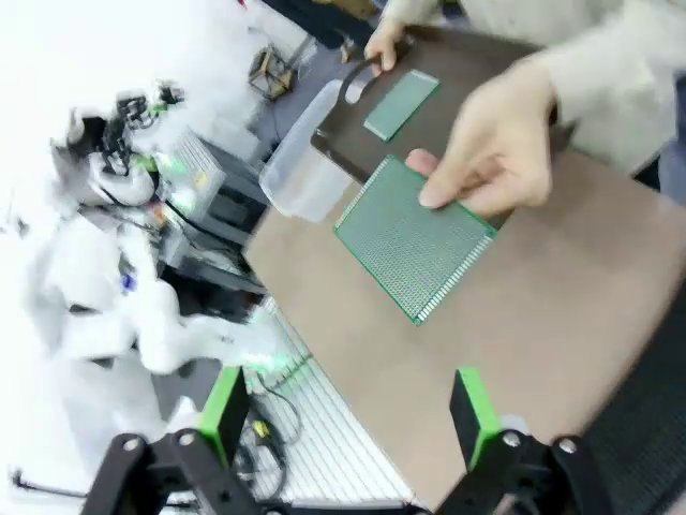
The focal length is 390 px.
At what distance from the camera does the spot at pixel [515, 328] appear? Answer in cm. 52.5 centimeters
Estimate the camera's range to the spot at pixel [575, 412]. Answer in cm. 42.4 centimeters
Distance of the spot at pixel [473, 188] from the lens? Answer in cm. 27.4 centimeters
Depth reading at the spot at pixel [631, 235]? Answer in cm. 43.5 centimeters
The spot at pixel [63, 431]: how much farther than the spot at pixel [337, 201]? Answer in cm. 111.2 centimeters
